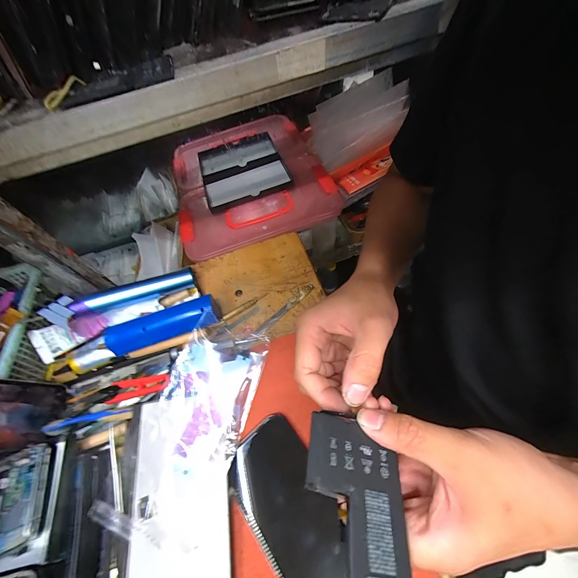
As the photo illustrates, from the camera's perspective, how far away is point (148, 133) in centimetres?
25.7

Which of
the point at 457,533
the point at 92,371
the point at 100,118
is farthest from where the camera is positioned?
the point at 92,371

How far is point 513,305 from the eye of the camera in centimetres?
23.3

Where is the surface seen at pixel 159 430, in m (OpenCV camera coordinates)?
(-0.128, 0.140, 0.254)

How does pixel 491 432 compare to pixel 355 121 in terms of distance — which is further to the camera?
pixel 355 121

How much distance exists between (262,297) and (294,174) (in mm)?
305

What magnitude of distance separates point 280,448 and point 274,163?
0.524 metres

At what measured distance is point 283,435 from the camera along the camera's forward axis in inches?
10.55

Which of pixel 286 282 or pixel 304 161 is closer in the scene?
pixel 286 282

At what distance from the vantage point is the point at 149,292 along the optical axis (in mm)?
356

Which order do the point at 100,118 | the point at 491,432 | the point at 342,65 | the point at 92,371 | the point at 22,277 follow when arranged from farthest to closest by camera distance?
the point at 22,277 → the point at 92,371 → the point at 342,65 → the point at 100,118 → the point at 491,432

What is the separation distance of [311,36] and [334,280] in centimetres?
78.8

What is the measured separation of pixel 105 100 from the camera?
223mm

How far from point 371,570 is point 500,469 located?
0.089 meters

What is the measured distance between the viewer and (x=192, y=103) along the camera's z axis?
244 mm

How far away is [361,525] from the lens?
144 mm

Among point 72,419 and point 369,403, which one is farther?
point 72,419

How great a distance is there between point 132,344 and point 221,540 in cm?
21.9

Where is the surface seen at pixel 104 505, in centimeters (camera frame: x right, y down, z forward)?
(-16.6, 19.6, 23.2)

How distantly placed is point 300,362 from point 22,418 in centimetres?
30.8

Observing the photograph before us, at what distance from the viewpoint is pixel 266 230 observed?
481 mm

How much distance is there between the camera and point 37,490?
22.1 centimetres

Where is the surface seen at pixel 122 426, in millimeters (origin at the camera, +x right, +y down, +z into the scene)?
(-185, 153, 286)
